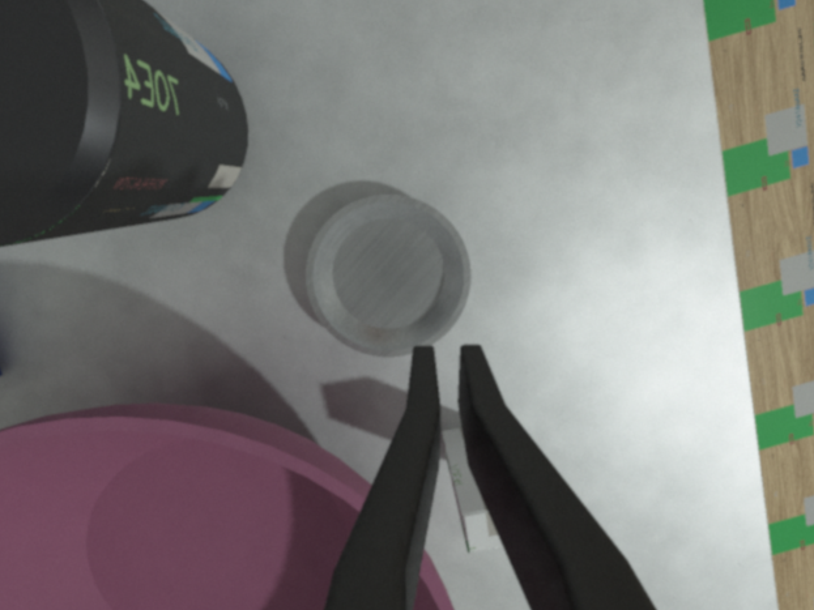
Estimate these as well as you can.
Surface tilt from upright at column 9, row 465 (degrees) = 29 degrees
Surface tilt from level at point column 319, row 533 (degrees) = 0 degrees
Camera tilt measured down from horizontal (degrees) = 76 degrees
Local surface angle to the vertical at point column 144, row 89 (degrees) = 0 degrees
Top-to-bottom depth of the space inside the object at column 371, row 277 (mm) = 9 mm
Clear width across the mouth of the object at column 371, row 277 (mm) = 64 mm
